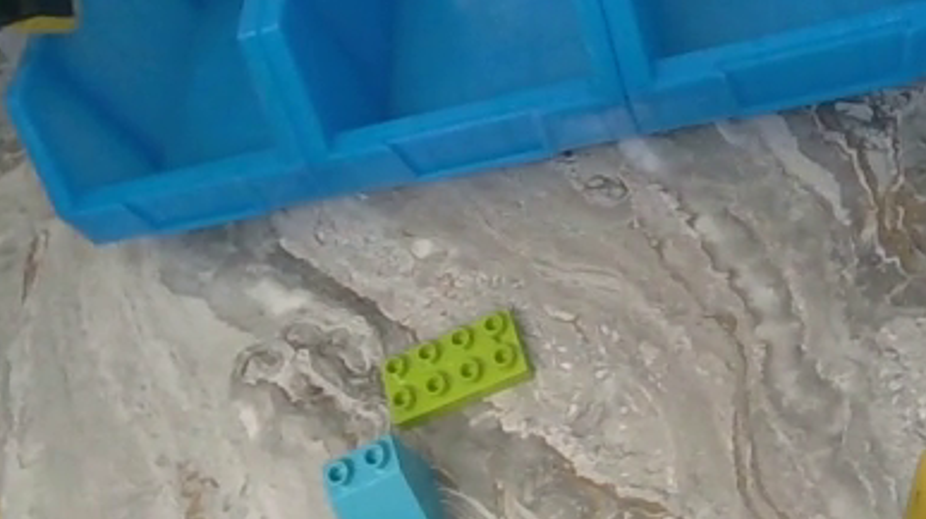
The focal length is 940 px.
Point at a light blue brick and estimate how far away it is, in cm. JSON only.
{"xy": [388, 515], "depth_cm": 35.5}
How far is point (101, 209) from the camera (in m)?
0.481
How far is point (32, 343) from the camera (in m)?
0.527
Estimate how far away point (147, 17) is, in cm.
57.9
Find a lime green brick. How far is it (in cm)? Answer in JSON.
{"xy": [458, 367], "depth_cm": 40.0}
